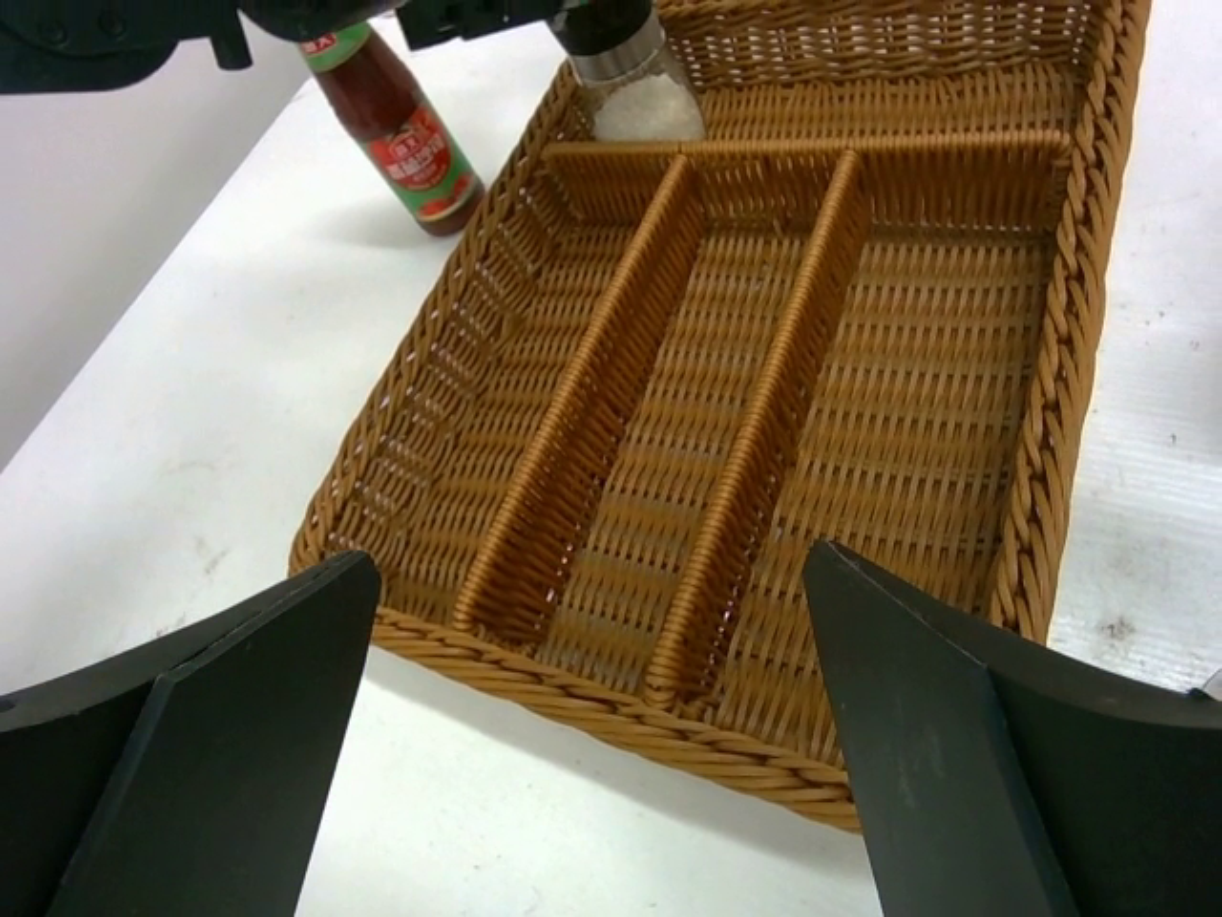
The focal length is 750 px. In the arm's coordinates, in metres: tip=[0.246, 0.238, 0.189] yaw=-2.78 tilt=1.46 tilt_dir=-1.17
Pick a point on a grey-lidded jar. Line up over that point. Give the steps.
Grey-lidded jar: at (638, 96)
Where the gripper would land: (765, 742)
Gap right in the picture: about -0.013 m
Gap up in the picture: about 0.308 m
Picture right, in the arm's axes = (cos(yaw), sin(yaw)) = (cos(-2.78), sin(-2.78)) = (-0.935, -0.354)
Picture up, in the arm's axes = (-sin(yaw), cos(yaw)) = (0.354, -0.935)
Move = gap right * picture right + gap up * picture up = -0.013 * (-0.935, -0.354) + 0.308 * (0.354, -0.935) = (0.121, -0.283) m
New position = tip + move = (0.246, 0.238) + (0.121, -0.283) = (0.367, -0.045) m
Distance to move = sqrt(0.121^2 + (-0.283)^2) = 0.308 m
Lined up already (within 0.02 m)? 0.308 >= 0.02, so no
